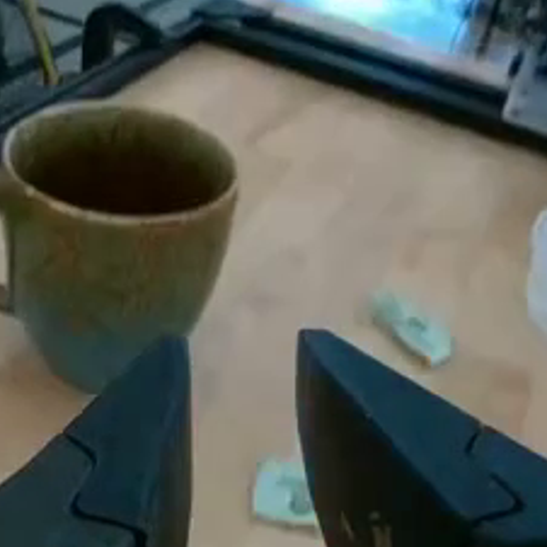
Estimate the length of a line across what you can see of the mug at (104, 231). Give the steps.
Real size ≈ 11.3 cm
Opposite edges: (0, 148), (202, 309)
Apparent size = √((202 − 0)² + (309 − 148)²) = 258 px
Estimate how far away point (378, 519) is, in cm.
7.6
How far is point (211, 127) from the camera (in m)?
0.626
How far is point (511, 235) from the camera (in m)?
0.550
